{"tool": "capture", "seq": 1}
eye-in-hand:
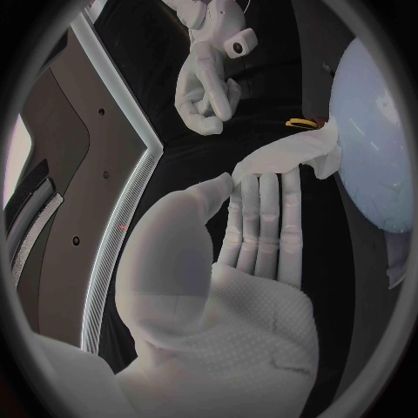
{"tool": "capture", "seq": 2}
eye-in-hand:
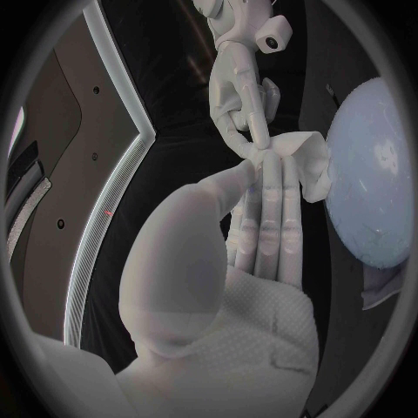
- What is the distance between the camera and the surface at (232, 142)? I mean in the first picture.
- 38.0 inches
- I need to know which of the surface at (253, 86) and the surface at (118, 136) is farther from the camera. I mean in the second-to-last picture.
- the surface at (118, 136)
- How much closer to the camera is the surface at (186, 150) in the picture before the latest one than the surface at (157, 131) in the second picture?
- 7.7 inches
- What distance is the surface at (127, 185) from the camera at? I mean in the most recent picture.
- 47.2 inches
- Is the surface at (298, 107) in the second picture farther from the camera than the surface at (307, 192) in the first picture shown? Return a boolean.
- true
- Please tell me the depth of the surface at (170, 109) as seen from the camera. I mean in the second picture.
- 45.1 inches
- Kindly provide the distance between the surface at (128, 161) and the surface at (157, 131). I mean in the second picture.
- 21.9 inches
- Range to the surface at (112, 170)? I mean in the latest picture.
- 39.3 inches
